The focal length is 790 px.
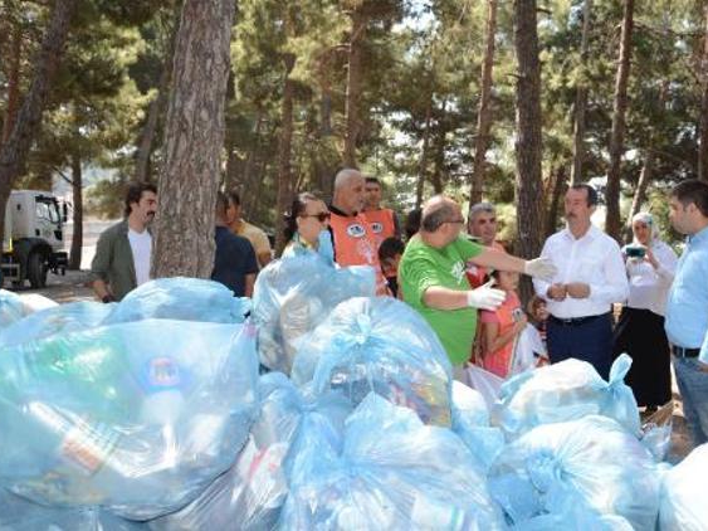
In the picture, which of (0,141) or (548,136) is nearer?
(0,141)

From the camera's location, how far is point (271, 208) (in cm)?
4025

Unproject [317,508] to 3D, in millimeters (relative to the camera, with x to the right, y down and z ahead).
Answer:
(-77, 515, 1670)

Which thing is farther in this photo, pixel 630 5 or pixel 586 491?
pixel 630 5

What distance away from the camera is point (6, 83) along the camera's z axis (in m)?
16.0

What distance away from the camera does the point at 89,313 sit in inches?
94.7

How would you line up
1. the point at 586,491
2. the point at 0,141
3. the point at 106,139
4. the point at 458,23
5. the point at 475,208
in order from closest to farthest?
the point at 586,491 → the point at 475,208 → the point at 458,23 → the point at 0,141 → the point at 106,139

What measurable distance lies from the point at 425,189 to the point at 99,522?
99.9ft

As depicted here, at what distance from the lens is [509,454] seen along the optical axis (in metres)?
2.13

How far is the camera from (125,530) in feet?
5.82

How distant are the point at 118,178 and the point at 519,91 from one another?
94.1ft

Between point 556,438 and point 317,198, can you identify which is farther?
point 317,198

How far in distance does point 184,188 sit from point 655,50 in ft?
47.2

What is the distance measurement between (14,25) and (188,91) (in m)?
7.91

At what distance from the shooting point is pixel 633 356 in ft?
18.6

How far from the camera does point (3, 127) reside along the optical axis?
16.9 metres

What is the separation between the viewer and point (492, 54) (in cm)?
1667

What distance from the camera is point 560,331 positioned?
15.5 ft

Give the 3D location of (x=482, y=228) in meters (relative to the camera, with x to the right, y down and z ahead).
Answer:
(0.80, -0.23, 4.88)

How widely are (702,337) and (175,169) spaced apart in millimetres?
2611

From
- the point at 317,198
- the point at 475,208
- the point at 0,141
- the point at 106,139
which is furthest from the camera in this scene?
the point at 106,139

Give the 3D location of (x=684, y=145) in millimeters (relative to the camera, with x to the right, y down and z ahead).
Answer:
(10061, -3656, 23372)

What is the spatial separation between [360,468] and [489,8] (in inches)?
614
